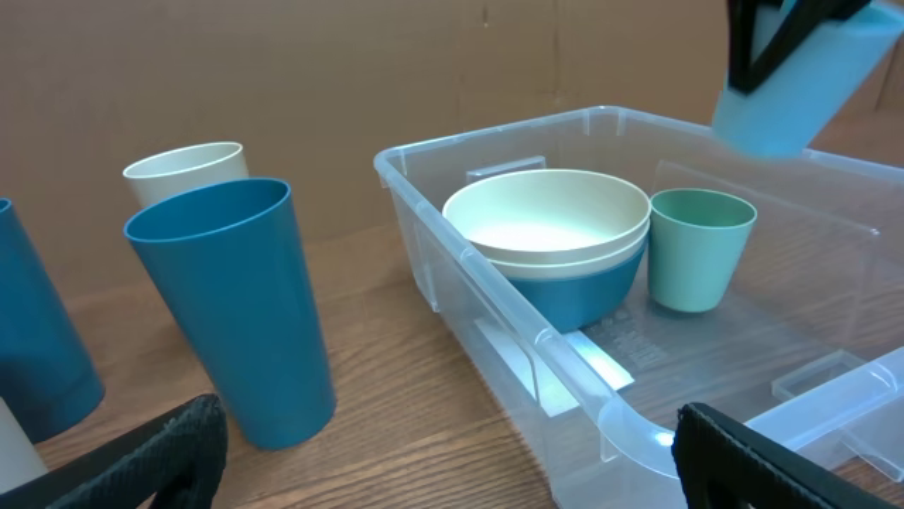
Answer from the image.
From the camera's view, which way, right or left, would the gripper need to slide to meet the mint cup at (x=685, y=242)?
right

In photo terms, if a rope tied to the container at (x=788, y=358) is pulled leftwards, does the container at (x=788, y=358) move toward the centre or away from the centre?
toward the centre

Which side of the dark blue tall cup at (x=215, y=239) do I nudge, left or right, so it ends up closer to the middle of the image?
left

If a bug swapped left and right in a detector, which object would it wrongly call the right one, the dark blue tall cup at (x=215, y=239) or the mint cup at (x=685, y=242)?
the dark blue tall cup

